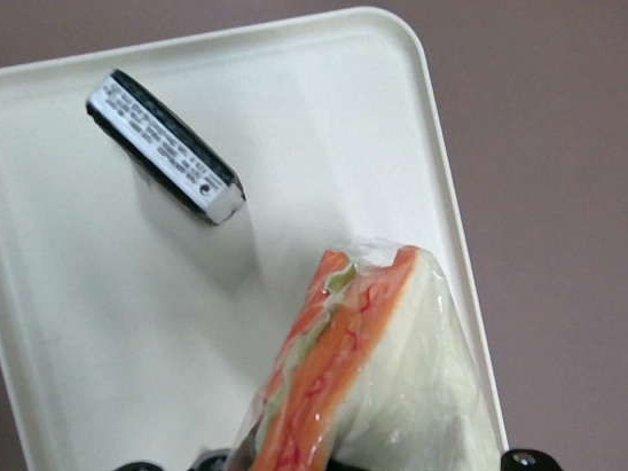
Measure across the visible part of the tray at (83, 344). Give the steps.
True size ≈ 21.3 cm
Edges: (183, 39), (246, 406)
Apparent size = sqrt((246 - 183)^2 + (406 - 39)^2) = 372 px
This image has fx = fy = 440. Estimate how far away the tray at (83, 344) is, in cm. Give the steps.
Distance = focal length * true size / apparent size = 440 * 21.3 / 372 = 25.2 cm
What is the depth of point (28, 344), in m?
0.245
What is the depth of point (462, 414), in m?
0.157
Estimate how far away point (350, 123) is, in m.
0.263
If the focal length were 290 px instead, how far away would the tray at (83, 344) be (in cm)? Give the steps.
Distance = focal length * true size / apparent size = 290 * 21.3 / 372 = 16.6 cm
